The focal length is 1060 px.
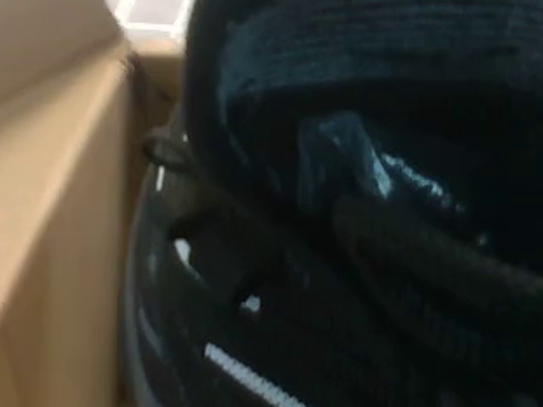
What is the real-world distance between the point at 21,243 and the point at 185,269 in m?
0.18

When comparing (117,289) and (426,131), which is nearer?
(426,131)

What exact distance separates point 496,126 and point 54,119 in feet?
0.82

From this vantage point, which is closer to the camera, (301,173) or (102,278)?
(301,173)

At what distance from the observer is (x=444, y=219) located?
0.13 m

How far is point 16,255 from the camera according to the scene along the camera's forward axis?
0.30 m

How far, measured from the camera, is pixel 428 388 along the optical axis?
0.375 ft

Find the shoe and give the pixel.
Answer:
(411, 222)

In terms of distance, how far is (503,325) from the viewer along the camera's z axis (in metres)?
0.11

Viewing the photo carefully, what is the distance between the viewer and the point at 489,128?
12.7 cm

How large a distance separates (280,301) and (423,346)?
0.063 feet

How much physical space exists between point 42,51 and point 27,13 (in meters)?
0.01

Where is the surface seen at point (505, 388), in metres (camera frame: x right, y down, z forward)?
(0.022, 0.018, 0.104)

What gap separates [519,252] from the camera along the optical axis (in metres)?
0.13

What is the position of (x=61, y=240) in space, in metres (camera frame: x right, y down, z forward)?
(-0.066, 0.011, 0.328)

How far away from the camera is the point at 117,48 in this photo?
37.0 centimetres

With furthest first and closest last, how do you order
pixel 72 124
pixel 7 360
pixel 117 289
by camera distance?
1. pixel 117 289
2. pixel 72 124
3. pixel 7 360

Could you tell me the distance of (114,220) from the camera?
1.240 ft
